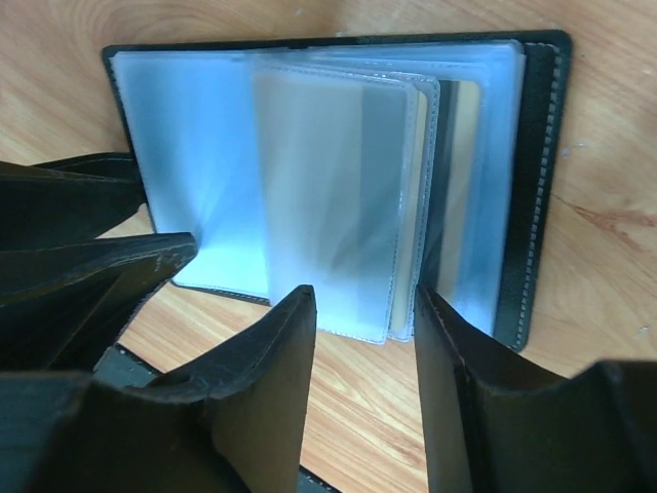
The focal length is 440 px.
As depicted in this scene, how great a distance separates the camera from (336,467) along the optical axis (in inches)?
9.20

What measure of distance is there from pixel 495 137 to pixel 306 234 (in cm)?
7.0

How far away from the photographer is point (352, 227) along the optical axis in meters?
0.146

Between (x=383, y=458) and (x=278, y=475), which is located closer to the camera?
(x=278, y=475)

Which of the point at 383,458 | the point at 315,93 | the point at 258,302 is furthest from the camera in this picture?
the point at 383,458

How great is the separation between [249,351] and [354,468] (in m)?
0.170

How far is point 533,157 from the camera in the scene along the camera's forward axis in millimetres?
122

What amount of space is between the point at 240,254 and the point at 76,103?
0.095 m

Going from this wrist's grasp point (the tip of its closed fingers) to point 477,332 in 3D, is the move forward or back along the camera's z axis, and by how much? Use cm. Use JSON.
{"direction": "back", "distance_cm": 5.1}

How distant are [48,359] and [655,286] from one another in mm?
183

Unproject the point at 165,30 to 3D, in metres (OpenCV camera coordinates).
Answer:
(-0.056, -0.075, 0.157)

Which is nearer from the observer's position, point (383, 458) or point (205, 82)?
point (205, 82)

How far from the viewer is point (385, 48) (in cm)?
12.5

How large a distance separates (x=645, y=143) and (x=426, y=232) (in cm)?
6.5

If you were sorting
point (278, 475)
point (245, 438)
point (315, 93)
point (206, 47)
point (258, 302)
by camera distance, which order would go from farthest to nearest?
point (258, 302), point (206, 47), point (315, 93), point (278, 475), point (245, 438)

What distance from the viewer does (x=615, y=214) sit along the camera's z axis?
12.2 centimetres

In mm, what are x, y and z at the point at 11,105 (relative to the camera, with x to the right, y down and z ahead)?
(-142, -63, 207)

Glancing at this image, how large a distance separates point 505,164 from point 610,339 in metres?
0.072

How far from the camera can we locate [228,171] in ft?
0.535

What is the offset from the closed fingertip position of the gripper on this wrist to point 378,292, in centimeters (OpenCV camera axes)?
(1.2, -0.1, 0.4)

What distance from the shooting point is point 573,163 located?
0.121m

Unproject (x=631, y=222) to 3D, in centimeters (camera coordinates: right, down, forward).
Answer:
(8.9, -0.7, 12.1)

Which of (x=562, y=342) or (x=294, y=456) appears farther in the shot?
(x=562, y=342)

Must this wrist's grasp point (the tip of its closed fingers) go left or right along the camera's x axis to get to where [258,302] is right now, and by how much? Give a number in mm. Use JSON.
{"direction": "left", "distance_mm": 36}

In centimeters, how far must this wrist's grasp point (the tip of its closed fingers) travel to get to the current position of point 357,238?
2.0

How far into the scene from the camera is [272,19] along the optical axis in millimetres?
139

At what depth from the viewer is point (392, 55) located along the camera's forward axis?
0.409ft
